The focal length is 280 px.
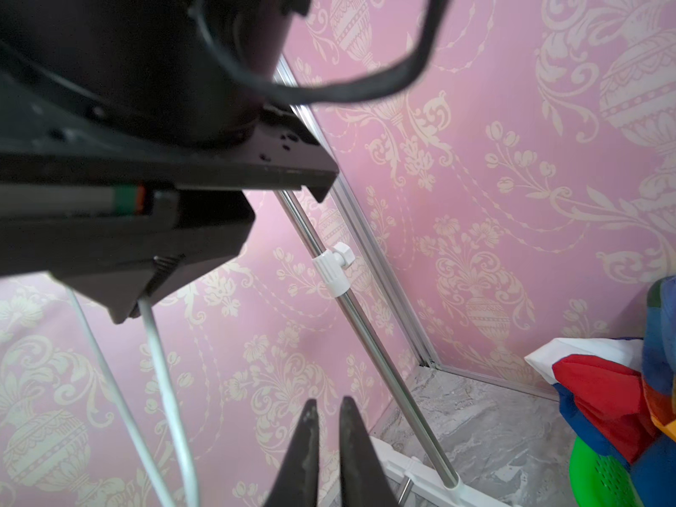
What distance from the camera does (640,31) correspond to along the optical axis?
0.886 ft

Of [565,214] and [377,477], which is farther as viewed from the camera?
[565,214]

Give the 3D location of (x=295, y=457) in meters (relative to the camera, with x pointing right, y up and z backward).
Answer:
(-0.010, -0.046, -0.069)

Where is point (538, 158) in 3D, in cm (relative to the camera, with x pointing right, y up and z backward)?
(25.9, 11.5, -37.4)

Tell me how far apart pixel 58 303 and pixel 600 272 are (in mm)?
744

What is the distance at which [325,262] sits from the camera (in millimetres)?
321

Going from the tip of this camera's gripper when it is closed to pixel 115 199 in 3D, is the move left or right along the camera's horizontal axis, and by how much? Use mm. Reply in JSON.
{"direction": "left", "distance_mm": 40}

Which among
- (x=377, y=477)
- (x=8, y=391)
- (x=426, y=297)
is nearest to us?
(x=377, y=477)

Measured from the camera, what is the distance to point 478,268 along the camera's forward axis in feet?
1.71

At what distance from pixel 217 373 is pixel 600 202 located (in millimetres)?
600

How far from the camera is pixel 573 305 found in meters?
0.44

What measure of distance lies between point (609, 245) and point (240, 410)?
1.962 ft

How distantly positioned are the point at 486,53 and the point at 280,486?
0.45 metres

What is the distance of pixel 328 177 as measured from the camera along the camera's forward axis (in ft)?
0.30

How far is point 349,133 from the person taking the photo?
0.57 meters

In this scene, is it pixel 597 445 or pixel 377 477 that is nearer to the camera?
pixel 377 477

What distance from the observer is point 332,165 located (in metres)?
0.09

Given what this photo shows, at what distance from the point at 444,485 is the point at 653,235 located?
401mm

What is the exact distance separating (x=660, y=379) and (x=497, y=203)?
252mm

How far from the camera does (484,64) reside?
363 millimetres

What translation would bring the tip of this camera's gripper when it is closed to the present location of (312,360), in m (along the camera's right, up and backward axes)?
(-0.051, -0.157, -0.493)

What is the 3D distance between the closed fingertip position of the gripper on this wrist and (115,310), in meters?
0.08

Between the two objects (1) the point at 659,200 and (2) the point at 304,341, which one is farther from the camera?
(2) the point at 304,341

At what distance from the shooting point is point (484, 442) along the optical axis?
1.601 feet

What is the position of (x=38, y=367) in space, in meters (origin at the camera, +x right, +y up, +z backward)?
(-0.401, -0.143, -0.369)

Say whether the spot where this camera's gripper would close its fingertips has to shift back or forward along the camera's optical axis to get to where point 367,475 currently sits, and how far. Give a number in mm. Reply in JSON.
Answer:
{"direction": "back", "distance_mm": 32}

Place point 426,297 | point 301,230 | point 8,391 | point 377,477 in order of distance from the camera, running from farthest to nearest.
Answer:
1. point 426,297
2. point 8,391
3. point 301,230
4. point 377,477
